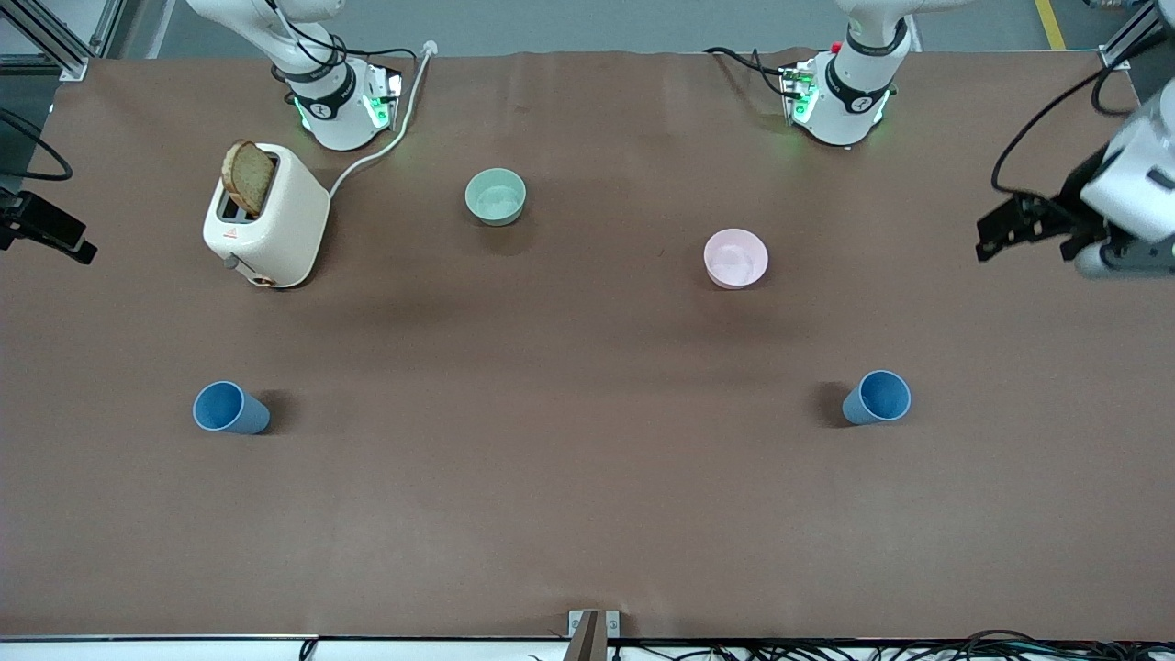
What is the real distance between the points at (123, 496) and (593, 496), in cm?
81.4
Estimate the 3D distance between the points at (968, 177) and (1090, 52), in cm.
48.0
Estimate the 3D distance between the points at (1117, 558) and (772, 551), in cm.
55.4
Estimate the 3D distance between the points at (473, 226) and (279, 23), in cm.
47.5
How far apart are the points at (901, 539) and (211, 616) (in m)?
1.135
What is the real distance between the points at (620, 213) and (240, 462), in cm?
84.3
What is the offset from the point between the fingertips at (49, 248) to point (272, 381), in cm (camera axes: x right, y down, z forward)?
-1.2, 18.2, 47.8
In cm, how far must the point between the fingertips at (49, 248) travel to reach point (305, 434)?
52.2
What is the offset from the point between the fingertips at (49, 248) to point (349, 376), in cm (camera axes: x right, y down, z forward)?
13.1, 17.4, 48.0
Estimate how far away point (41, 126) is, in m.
1.340
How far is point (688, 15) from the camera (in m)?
2.477
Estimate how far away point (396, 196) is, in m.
1.257
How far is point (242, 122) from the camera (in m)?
1.335
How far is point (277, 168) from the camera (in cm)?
108.1
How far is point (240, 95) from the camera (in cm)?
135.8
